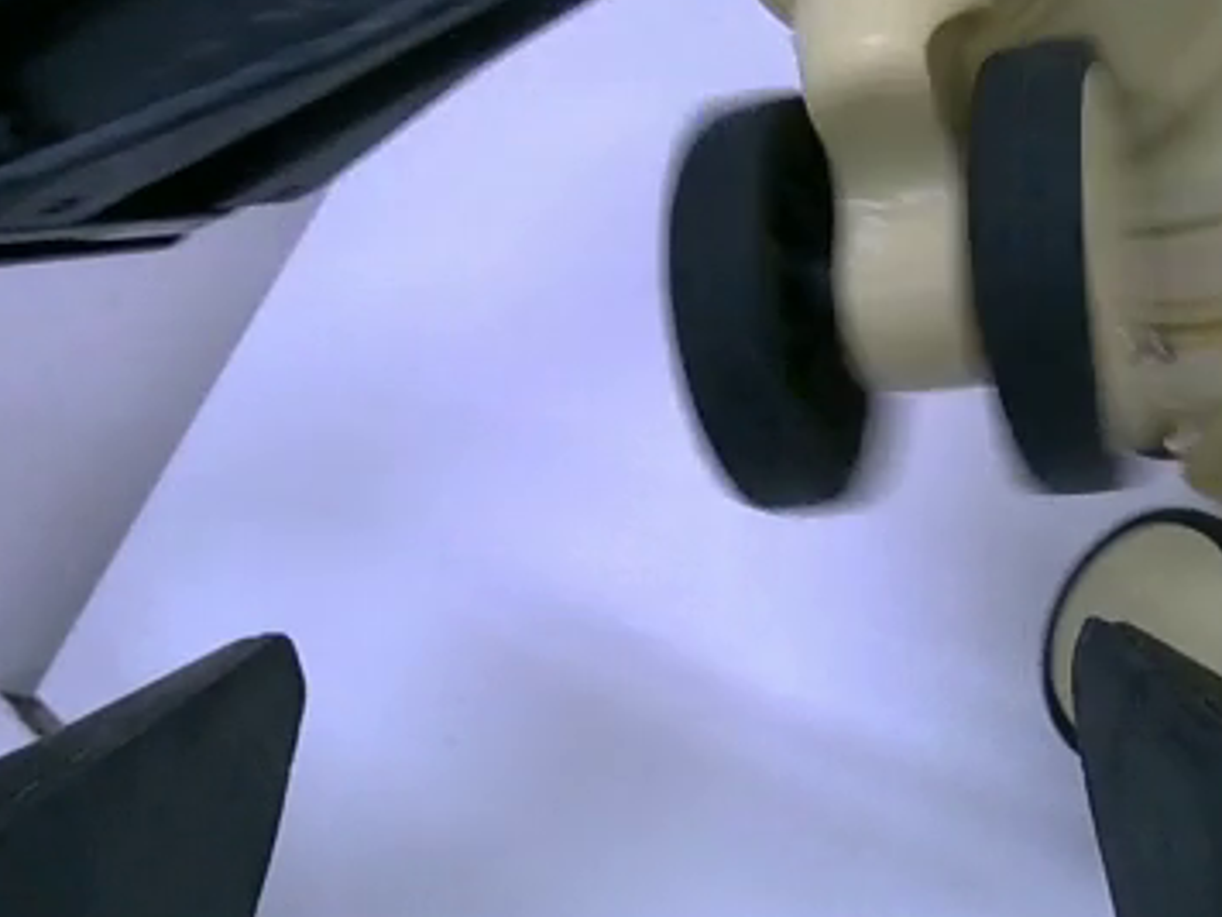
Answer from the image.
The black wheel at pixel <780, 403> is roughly 2.2 cm across.
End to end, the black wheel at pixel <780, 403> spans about 5.6 cm.
